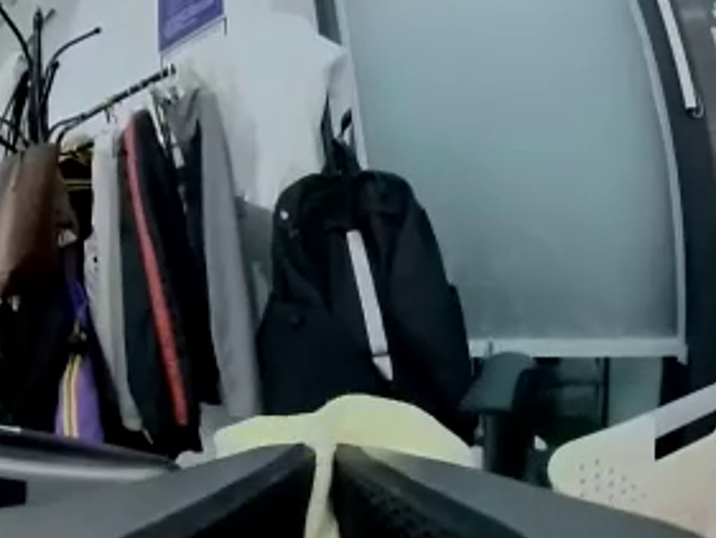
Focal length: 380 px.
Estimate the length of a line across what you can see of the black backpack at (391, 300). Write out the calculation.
Physical size ~ 28.4 cm
Edge pixels: (272, 285), (459, 309)
Apparent size = sqrt((459 - 272)**2 + (309 - 285)**2) = 189 px
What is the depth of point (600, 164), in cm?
88.3
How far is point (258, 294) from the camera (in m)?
0.684
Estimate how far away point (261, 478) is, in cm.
8.8
